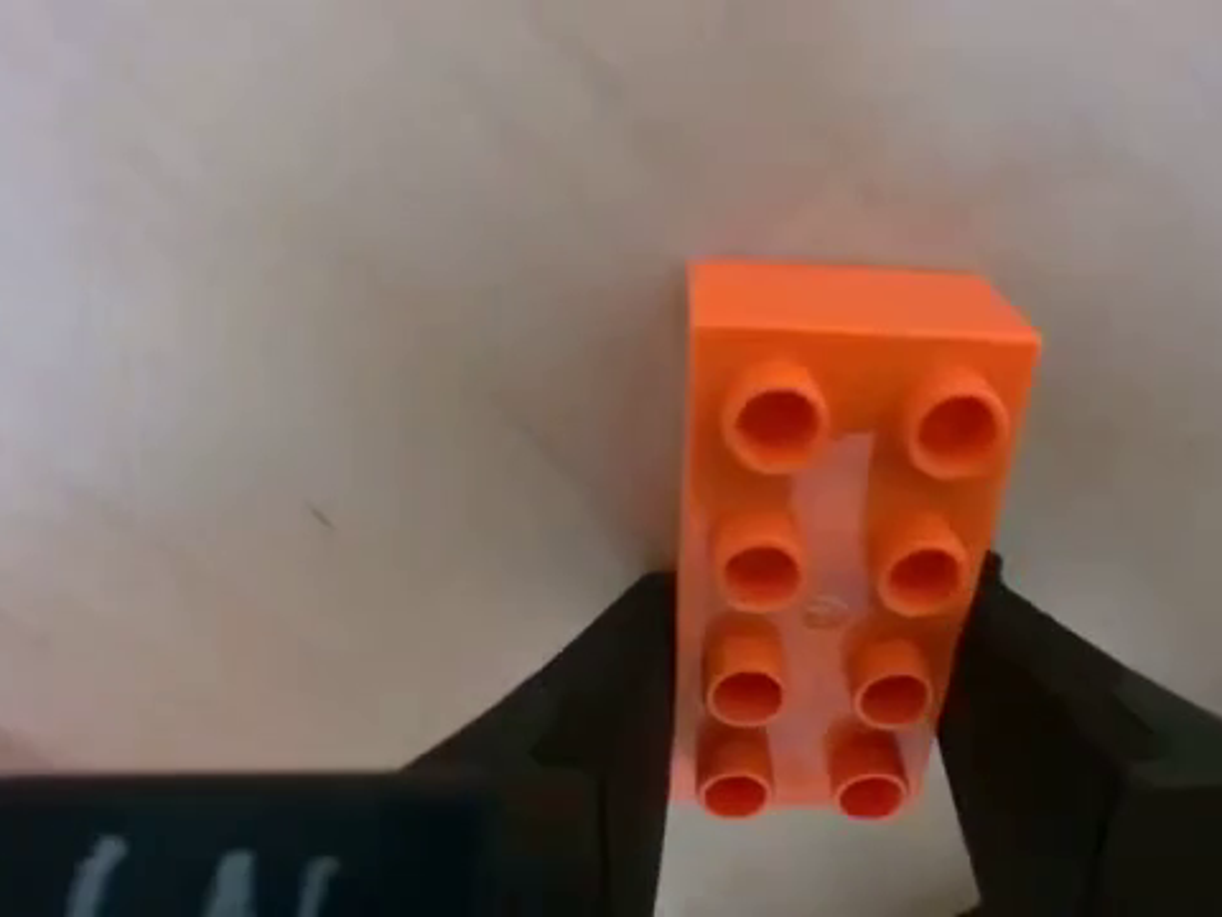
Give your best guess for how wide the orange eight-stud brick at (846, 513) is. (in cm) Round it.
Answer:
3 centimetres.
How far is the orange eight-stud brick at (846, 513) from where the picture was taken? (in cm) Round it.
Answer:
8 centimetres.
